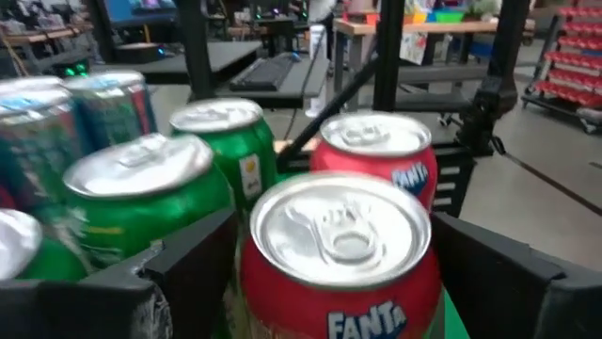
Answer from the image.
[INFO] z offset the spot at (47, 124) from the red can at (343, 254) (mm): 95
[INFO] z offset the spot at (483, 183) from the spot at (535, 304) (mm): 2182
[INFO] z offset the spot at (23, 208) from the spot at (351, 159) (mm): 50
[INFO] depth order the spot at (168, 306) vs the spot at (120, 28) - farther: spot at (120, 28)
[INFO] line length the red can at (343, 254) to the spot at (483, 183) (mm): 2541
